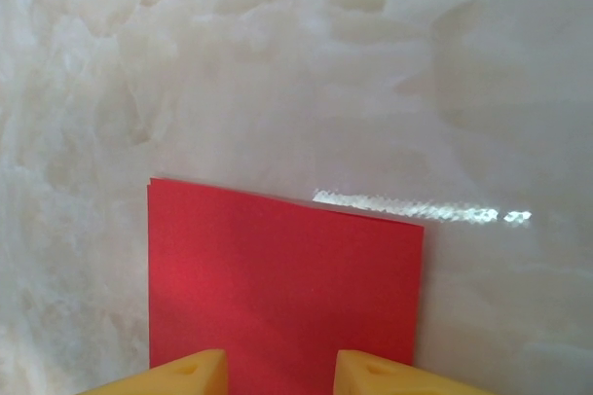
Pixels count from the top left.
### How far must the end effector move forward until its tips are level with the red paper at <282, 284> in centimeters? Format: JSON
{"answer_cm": 1.4}

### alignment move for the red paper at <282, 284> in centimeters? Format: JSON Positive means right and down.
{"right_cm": 0.0, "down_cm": -1.4}

